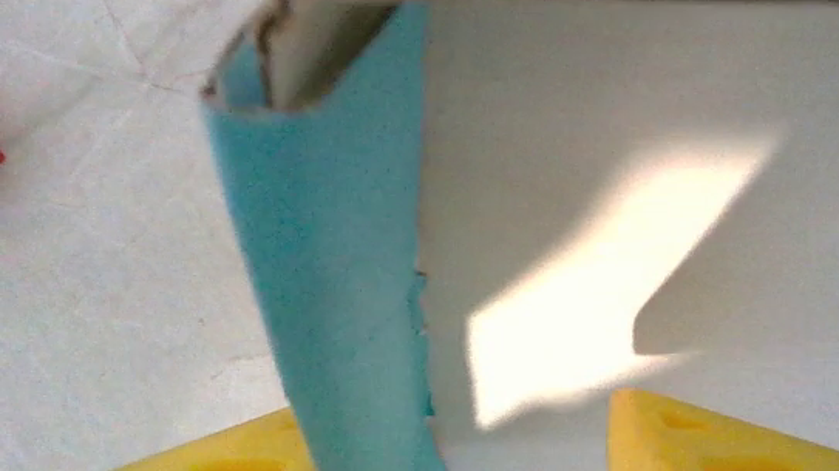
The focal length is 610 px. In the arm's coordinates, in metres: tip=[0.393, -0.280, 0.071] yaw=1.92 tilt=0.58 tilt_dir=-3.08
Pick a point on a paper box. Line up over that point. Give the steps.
Paper box: pixel (674, 161)
Going straight down, the gripper lands at: (452, 370)
Error right in the picture ≈ 0.046 m
Error up in the picture ≈ 0.046 m
Picture right, in the arm's axes = (cos(yaw), sin(yaw)) = (cos(1.92), sin(1.92)) = (-0.342, 0.940)
Picture up, in the arm's axes = (-sin(yaw), cos(yaw)) = (-0.940, -0.342)
Move = error right * picture right + error up * picture up = 0.046 * (-0.342, 0.940) + 0.046 * (-0.940, -0.342) = (-0.059, 0.028) m
Goal = tip + move = (0.393, -0.280) + (-0.059, 0.028) = (0.334, -0.252) m
Length of the move = sqrt((-0.059)^2 + 0.028^2) = 0.065 m
Lined up before the move (within 0.02 m)? 0.065 >= 0.02, so no
